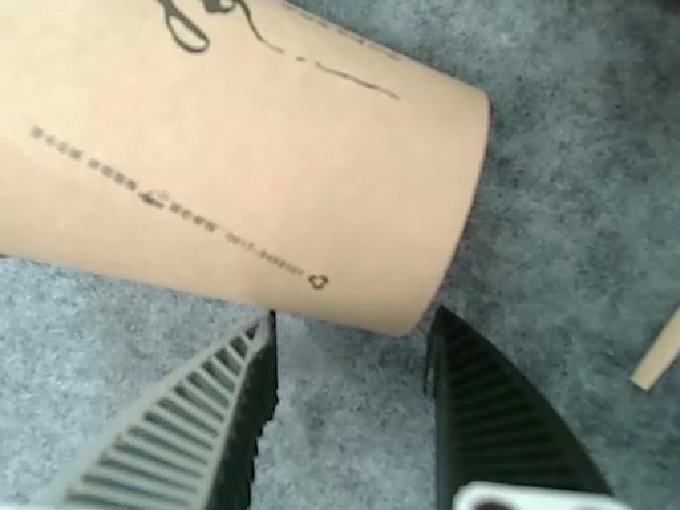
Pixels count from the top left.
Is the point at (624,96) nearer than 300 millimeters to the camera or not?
yes

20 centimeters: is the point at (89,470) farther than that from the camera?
no

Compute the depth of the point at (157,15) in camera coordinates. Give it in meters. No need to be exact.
~0.09 meters

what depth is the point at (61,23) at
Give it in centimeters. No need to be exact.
~9 centimeters

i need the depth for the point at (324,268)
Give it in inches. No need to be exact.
~4 inches

